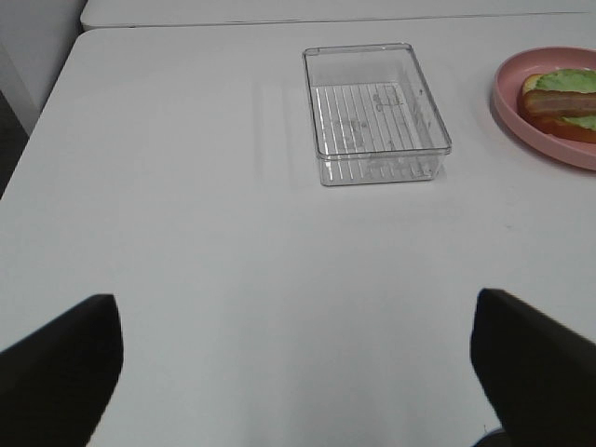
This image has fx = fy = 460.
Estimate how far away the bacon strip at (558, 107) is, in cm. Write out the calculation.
Actual size ≈ 2.9 cm
Opposite edges: (558, 117), (559, 91)
Size in the image = √((559 − 558)² + (117 − 91)²) = 26 px
Distance from the camera = focal length × actual size / size in the image = 460 × 2.9 / 26 = 51.3 cm
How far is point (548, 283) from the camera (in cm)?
40.5
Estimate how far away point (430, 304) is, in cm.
39.2
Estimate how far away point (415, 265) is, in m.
0.418
